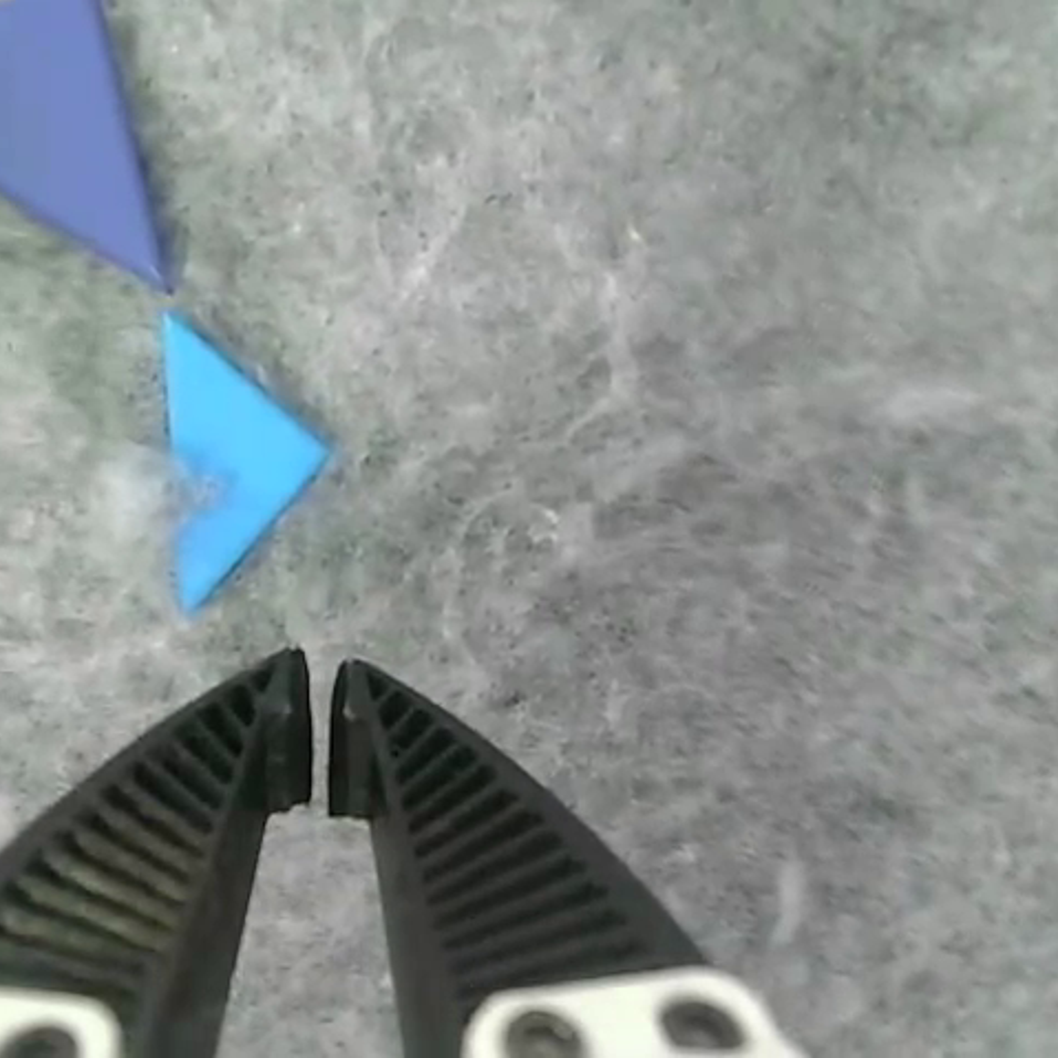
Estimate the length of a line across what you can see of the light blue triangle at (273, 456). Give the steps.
Real size ≈ 2.4 cm
Edge pixels: (177, 462), (327, 454)
Size in pixels = √((327 − 177)² + (462 − 454)²) = 150 px
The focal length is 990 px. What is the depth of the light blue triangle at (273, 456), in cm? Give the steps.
Depth = focal length × real size / size in pixels = 990 × 2.4 / 150 = 15.8 cm
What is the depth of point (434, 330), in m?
0.163
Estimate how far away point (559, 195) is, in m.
0.163
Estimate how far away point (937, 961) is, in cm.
16.6
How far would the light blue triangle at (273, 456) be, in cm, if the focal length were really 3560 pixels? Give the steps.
Depth = focal length × real size / size in pixels = 3560 × 2.4 / 150 = 57.0 cm
